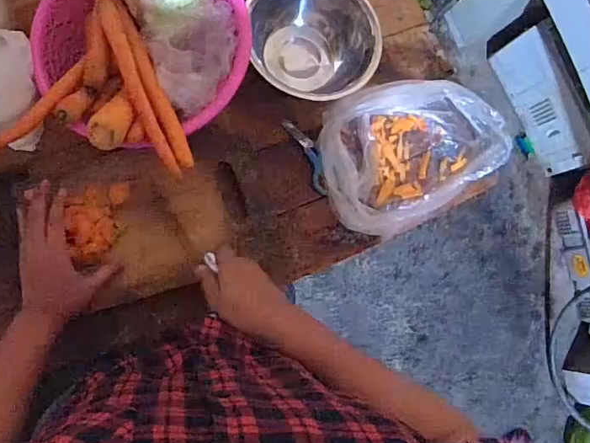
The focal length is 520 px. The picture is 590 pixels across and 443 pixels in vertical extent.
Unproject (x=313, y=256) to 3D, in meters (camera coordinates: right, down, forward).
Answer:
(0.023, 0.044, 0.658)

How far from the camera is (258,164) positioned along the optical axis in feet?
2.13

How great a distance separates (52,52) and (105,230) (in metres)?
0.22

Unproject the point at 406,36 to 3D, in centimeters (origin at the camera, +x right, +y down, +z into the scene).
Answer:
(17.3, -26.4, 72.4)

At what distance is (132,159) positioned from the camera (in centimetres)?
61.8

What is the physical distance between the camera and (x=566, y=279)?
1.72 m

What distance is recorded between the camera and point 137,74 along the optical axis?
53.1cm

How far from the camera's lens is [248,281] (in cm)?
54.7

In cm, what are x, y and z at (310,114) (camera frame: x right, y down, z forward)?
(2.1, -14.0, 68.0)

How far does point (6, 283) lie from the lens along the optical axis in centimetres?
58.0

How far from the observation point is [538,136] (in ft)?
5.50

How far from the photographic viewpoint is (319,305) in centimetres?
144.5

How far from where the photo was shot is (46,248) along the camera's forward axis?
1.717 feet
